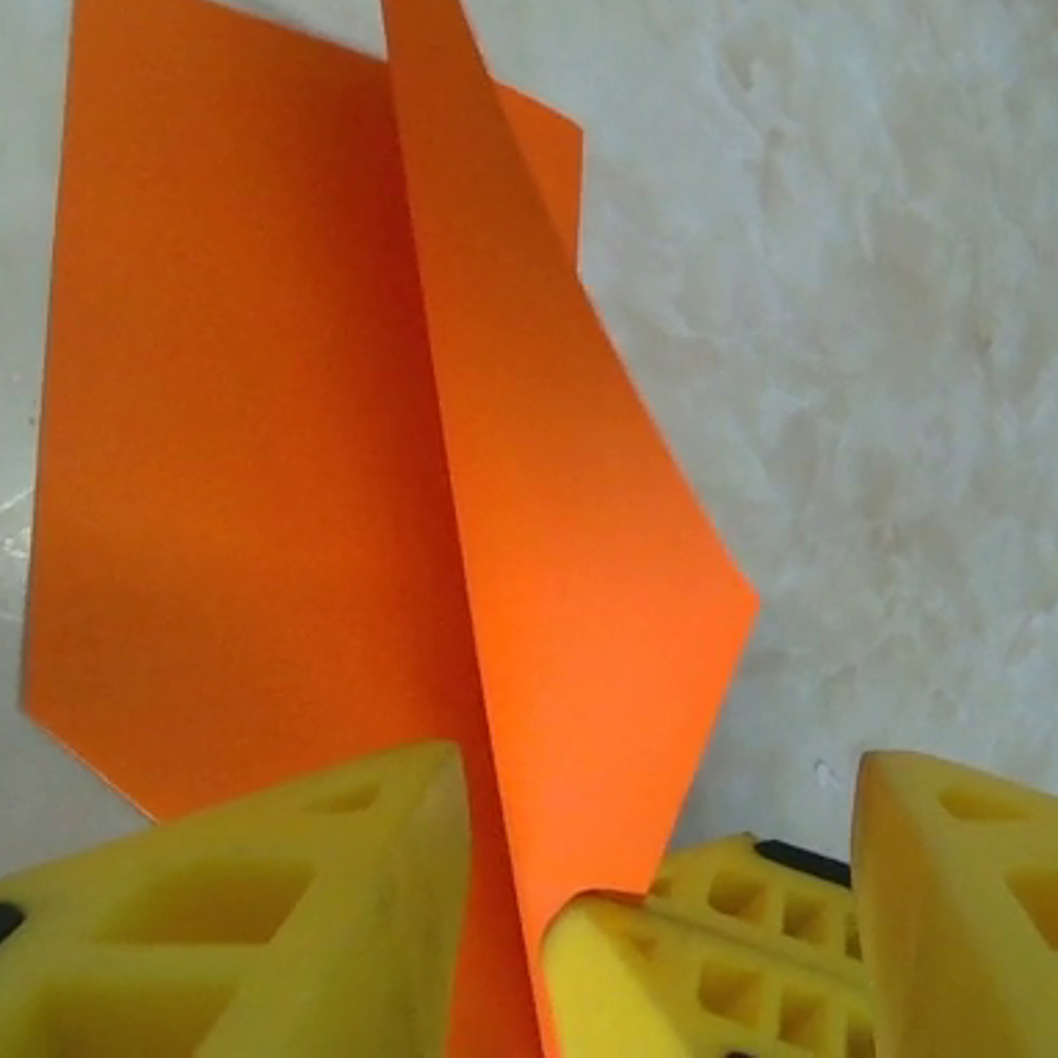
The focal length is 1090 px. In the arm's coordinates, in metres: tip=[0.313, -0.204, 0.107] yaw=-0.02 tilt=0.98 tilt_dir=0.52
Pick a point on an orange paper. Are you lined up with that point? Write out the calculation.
Orange paper: pixel (368, 504)
Spot straight below the gripper: (136, 641)
Error right in the picture ≈ 0.038 m
Error up in the picture ≈ 0.017 m
Picture right, in the arm's axes = (cos(yaw), sin(yaw)) = (cos(-0.02), sin(-0.02)) = (1.000, -0.020)
Picture up, in the arm's axes = (-sin(yaw), cos(yaw)) = (0.020, 1.000)
Move = error right × picture right + error up × picture up = 0.038 × (1.000, -0.020) + 0.017 × (0.020, 1.000) = (0.038, 0.016) m
Goal = tip + move = (0.313, -0.204) + (0.038, 0.016) = (0.351, -0.188) m
Length of the move = √(0.038² + 0.016²) = 0.041 m
Lined up (within 0.02 m)? 0.041 ≥ 0.02, so no
